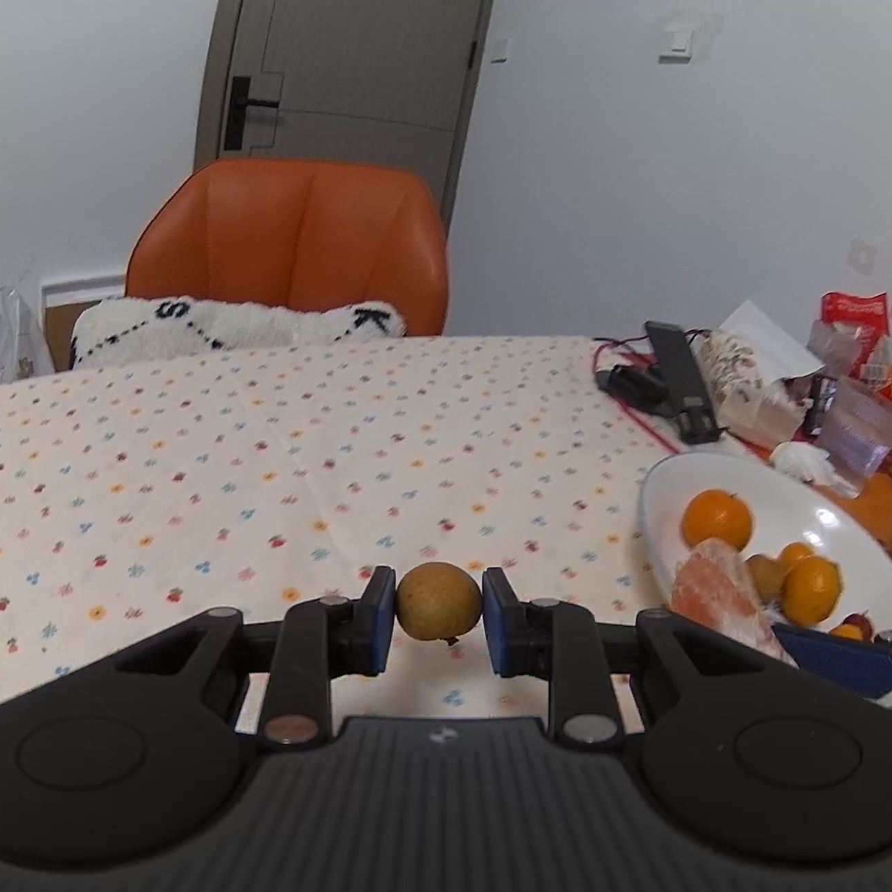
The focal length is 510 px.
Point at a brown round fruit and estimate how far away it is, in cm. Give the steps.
Location: (437, 595)
Edge pixels: (438, 562), (438, 639)
Apparent size = 639 − 562 = 77 px
Real size ≈ 2.2 cm
Distance = focal length × real size / apparent size = 510 × 2.2 / 77 = 14.6 cm
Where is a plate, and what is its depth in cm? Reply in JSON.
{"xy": [788, 509], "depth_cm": 29.3}
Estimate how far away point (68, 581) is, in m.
0.182
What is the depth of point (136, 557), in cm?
20.5
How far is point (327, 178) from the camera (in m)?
0.680
